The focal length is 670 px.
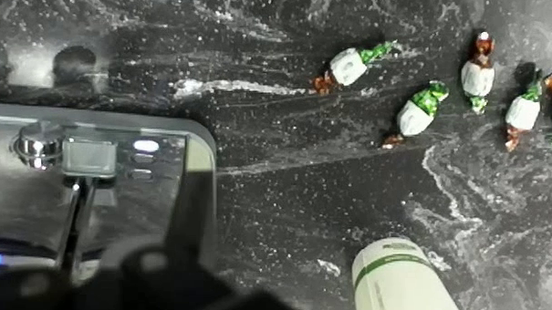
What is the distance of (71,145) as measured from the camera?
39.4 cm

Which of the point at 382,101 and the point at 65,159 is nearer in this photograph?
the point at 65,159

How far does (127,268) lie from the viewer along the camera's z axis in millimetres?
114

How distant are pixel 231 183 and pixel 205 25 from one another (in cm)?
12.6

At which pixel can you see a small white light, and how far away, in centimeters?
(145, 145), 42.4 centimeters

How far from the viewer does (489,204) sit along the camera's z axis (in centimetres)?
54.0

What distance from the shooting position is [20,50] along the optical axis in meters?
0.435

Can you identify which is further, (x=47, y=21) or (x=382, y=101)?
(x=382, y=101)

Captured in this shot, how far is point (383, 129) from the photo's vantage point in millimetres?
494

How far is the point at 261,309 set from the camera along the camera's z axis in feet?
0.314

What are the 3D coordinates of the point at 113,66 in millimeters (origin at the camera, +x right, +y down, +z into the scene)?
(-110, -60, 448)

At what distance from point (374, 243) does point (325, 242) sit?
40 millimetres

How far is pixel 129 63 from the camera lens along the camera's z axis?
44.7cm

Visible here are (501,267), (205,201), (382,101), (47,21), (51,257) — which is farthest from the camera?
(501,267)

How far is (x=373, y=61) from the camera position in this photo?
465mm

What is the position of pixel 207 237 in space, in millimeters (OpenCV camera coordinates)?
(-14, 16, 135)

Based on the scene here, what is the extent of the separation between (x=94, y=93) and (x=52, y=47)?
0.136ft

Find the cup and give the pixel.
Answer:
[406,294]

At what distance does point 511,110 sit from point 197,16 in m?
0.237
